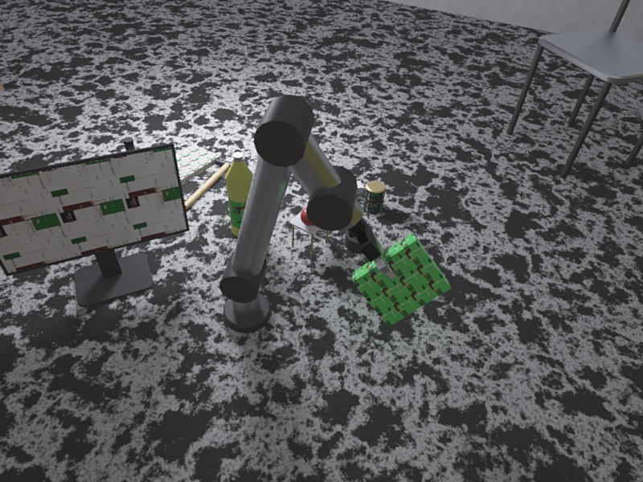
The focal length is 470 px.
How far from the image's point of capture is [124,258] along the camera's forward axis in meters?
1.536

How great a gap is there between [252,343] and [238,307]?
0.367 ft

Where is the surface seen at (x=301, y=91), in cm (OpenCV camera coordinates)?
(-10.6, -80.0, 252.0)

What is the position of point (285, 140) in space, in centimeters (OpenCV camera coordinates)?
(-7.0, -19.7, 91.5)

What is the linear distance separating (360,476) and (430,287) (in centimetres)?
47.5

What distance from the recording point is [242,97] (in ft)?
7.988

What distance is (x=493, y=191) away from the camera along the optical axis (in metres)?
1.940

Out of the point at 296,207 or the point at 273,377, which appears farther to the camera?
the point at 296,207

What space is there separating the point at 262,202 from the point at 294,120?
219 millimetres

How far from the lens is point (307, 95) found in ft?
8.187

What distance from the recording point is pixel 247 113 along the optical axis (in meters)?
2.313

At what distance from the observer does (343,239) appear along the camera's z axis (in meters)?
1.674

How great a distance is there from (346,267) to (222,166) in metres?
0.723

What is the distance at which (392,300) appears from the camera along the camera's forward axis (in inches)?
47.03

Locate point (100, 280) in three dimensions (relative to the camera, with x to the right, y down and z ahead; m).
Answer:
(-0.686, 0.124, 1.460)

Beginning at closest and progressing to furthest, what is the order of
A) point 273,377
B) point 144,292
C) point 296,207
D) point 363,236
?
1. point 363,236
2. point 273,377
3. point 144,292
4. point 296,207

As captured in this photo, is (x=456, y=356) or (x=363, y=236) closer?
(x=363, y=236)

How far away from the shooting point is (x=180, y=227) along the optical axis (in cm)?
145.6

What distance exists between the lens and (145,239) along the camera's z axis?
1428 mm

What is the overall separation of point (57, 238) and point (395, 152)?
140.3 cm

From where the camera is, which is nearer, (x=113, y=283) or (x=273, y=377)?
(x=273, y=377)

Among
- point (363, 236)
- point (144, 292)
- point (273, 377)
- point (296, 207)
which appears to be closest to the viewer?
point (363, 236)

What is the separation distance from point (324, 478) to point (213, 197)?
43.71 inches
